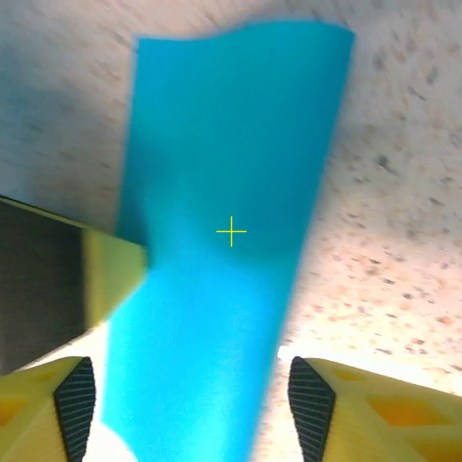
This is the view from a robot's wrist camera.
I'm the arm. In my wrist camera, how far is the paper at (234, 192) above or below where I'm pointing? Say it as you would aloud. Two centimetres up
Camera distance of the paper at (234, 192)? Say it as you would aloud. Fifteen centimetres
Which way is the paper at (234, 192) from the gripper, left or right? Right
